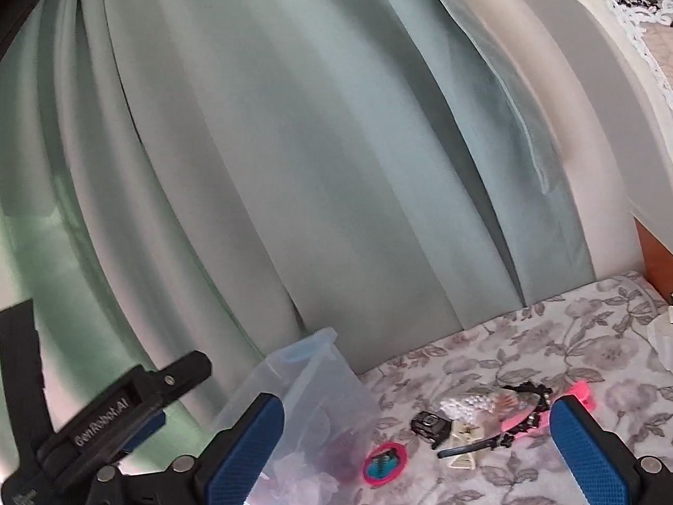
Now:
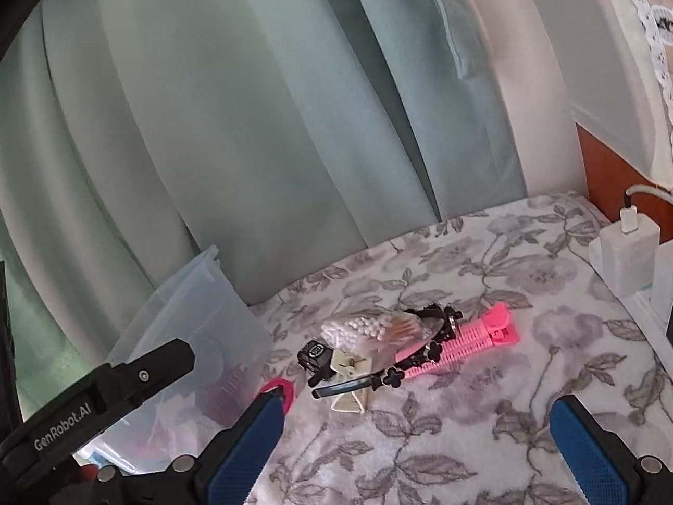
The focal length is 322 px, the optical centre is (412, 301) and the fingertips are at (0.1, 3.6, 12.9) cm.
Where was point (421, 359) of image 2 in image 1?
[526, 426]
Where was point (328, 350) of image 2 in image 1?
[443, 421]
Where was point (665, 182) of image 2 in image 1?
out of view
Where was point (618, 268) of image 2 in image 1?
[667, 349]
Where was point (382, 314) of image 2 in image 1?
[490, 392]
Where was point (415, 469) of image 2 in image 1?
out of view
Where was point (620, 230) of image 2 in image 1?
[668, 321]
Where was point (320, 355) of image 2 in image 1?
[435, 424]
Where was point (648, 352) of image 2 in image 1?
out of view
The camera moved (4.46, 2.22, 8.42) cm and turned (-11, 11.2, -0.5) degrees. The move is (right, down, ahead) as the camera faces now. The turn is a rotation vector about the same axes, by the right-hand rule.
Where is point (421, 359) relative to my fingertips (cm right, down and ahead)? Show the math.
In image 1: (526, 426)
Lens distortion: too large to triangulate
Depth ~ 23.1 cm
Right of the camera = (x - centre x) * depth / focal length = (421 - 412) * 23.1 / 322 = 0.6 cm
Down from the camera = (y - centre y) * depth / focal length = (359 - 301) * 23.1 / 322 = 4.2 cm
From the fingertips = (right, down, depth) - fingertips = (0.6, 4.2, 23.1) - (0.1, 3.6, 12.9) = (0.5, 0.6, 10.2) cm
Between the fingers? no
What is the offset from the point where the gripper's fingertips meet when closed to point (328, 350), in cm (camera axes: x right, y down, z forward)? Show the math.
In image 1: (443, 421)
Lens distortion: too large to triangulate
Depth ~ 32.4 cm
Right of the camera ~ -8.7 cm
Down from the camera ~ 5.1 cm
From the fingertips = (right, down, depth) - fingertips = (-8.7, 5.1, 32.4) - (0.1, 3.6, 12.9) = (-8.8, 1.5, 19.5) cm
Between the fingers? no
